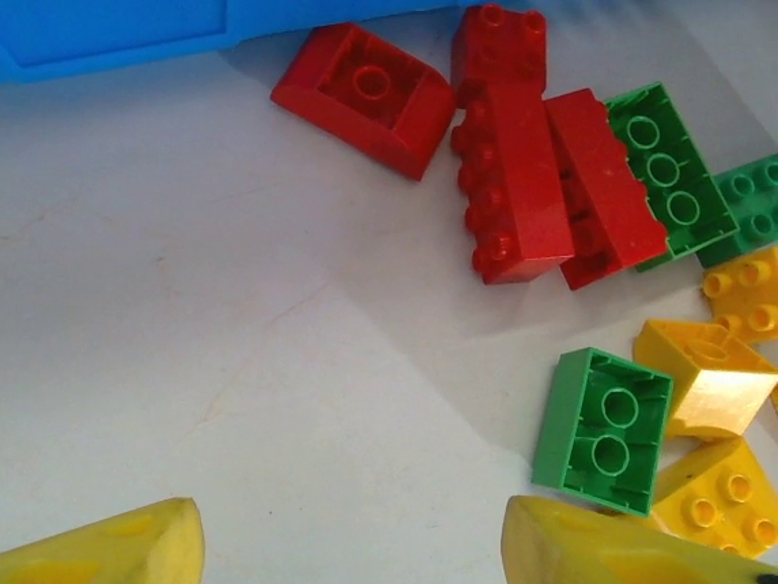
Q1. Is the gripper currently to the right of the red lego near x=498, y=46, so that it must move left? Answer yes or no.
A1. no

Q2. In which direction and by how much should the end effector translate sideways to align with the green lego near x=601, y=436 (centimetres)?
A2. Close to 8.2 centimetres to the right.

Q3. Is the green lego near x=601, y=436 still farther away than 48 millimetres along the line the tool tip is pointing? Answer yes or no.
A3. yes

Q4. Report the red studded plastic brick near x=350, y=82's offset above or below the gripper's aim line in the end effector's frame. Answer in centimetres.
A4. The gripper should go 6.8 centimetres up.

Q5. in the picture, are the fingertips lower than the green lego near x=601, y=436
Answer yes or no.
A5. Yes.

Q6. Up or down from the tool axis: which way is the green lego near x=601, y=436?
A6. The gripper should go down.

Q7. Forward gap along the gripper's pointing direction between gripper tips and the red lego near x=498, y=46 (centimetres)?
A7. Looks like 15.2 centimetres.

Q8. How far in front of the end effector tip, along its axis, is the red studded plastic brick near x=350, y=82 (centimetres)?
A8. It's 13.5 centimetres.

